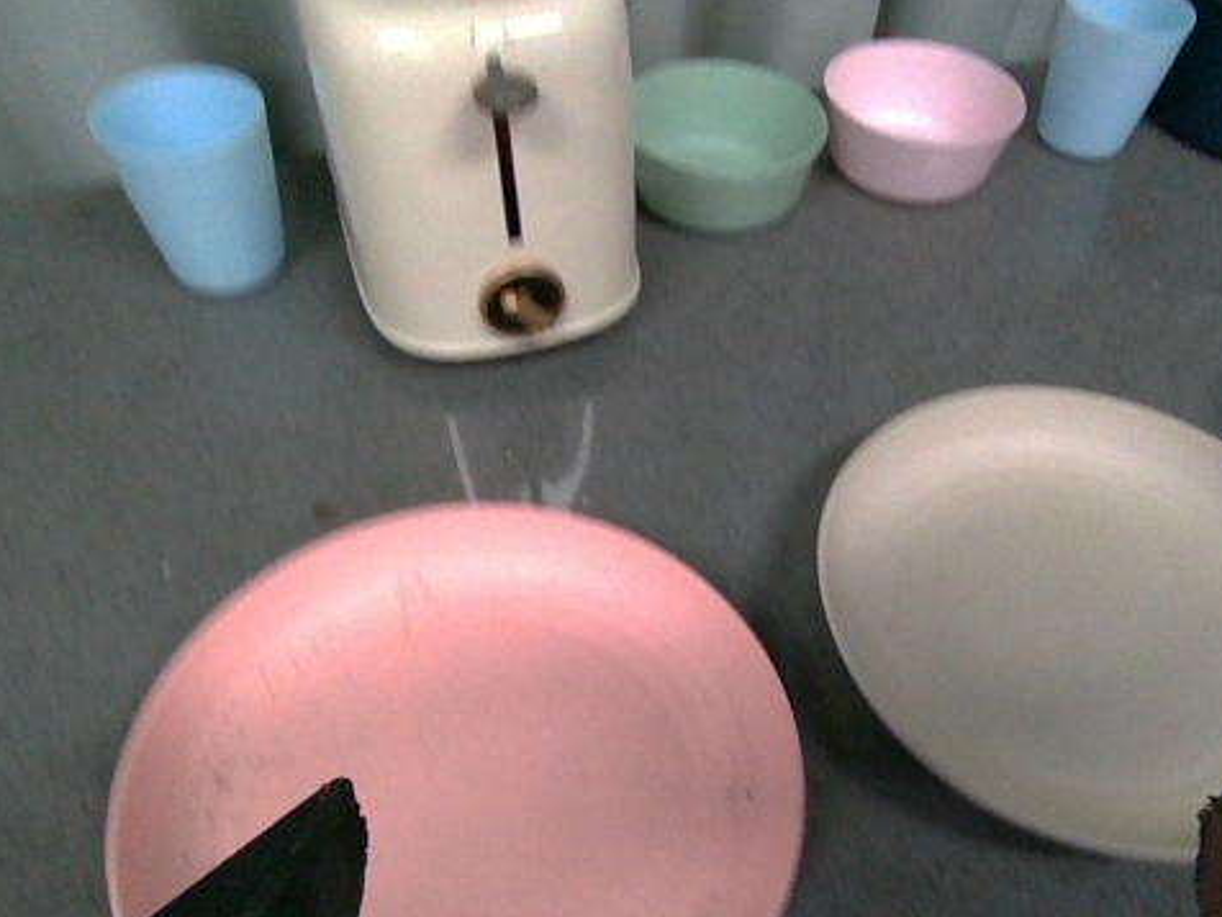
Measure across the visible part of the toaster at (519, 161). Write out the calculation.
Physical size ~ 12.4 cm
Edges: (331, 169), (631, 157)
Size in pixels = sqrt((631 - 331)**2 + (169 - 157)**2) = 300 px
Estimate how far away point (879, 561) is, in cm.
41.7
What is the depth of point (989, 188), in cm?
61.6
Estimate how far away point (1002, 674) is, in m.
0.395
